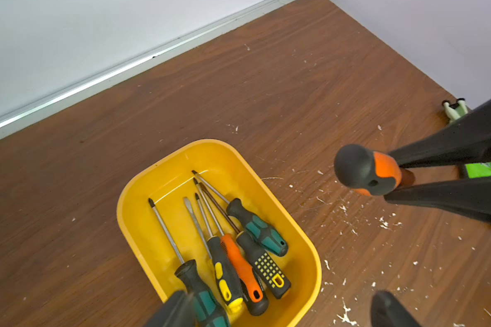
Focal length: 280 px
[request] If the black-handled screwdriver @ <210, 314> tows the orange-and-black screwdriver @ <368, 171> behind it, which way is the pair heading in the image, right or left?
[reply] left
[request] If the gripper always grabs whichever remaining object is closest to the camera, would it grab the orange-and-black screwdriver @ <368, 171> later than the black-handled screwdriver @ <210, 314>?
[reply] no
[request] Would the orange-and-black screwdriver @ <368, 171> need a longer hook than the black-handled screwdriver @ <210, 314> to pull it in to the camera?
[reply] no
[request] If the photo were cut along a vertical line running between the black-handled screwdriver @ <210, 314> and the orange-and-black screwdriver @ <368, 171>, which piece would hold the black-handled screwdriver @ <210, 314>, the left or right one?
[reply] left
